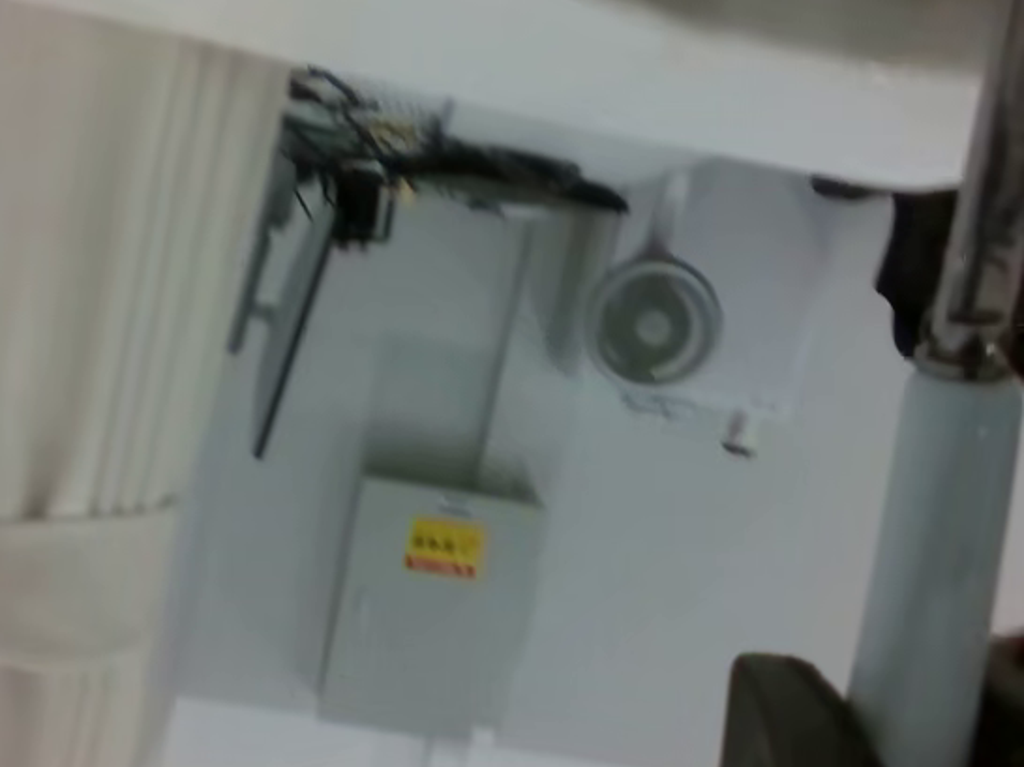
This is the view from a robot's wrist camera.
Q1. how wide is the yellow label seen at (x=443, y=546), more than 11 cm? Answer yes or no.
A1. yes

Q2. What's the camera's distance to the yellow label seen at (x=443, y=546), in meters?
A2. It's about 2.530 m away.

